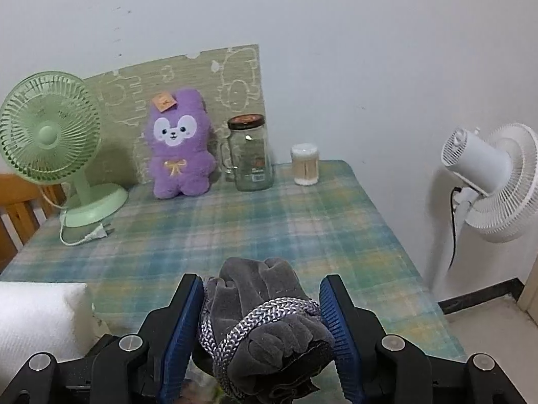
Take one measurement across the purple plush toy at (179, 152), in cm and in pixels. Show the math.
Actual size ≈ 18.5 cm
Opposite edges: (173, 106), (186, 195)
Size in the image = √((186 − 173)² + (195 − 106)²) = 90 px
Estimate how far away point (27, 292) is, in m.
0.089
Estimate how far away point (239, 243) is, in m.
0.474
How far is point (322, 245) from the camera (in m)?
0.445
